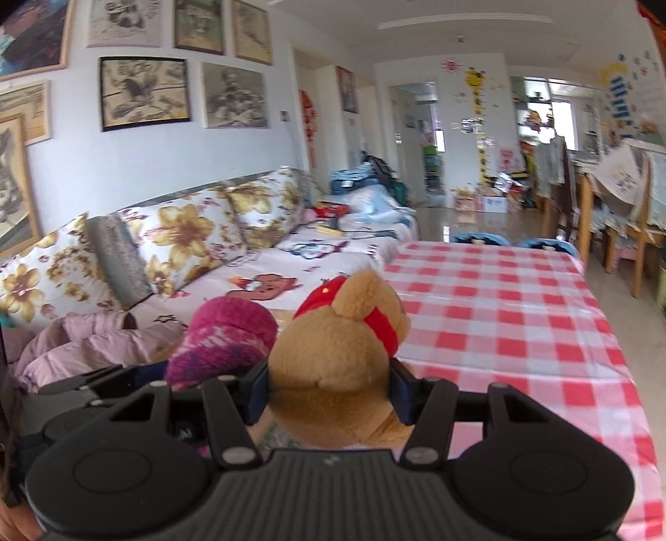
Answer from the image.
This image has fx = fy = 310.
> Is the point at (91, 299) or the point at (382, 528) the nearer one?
The point at (382, 528).
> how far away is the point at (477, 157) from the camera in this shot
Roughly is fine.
3.4 meters.
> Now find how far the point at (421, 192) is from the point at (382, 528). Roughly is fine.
4.7 meters.
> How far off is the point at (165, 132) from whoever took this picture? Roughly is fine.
1.1 meters.
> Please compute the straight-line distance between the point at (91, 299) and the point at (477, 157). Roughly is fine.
4.1 meters.
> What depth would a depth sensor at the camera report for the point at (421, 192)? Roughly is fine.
4.3 meters.
